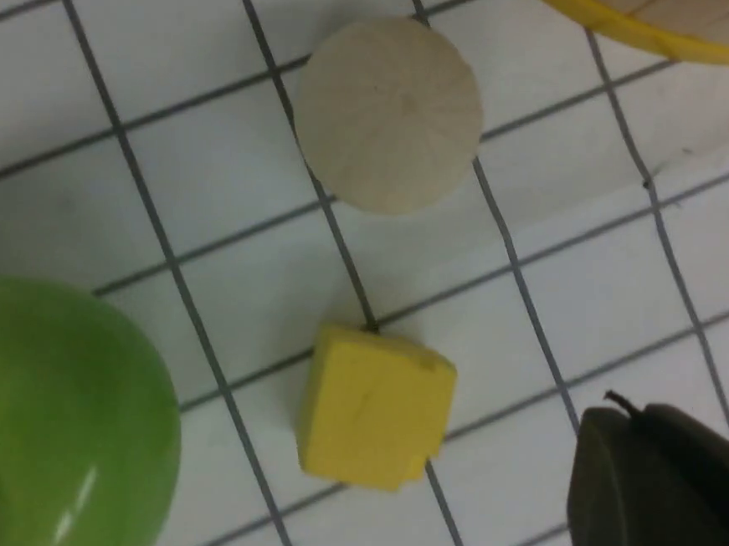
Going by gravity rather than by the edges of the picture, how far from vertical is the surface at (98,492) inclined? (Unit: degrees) 60
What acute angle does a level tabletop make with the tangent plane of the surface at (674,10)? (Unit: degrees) 86
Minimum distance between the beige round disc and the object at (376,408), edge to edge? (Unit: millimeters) 33
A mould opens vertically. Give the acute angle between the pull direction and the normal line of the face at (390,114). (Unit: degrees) 3
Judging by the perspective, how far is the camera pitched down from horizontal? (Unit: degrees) 81
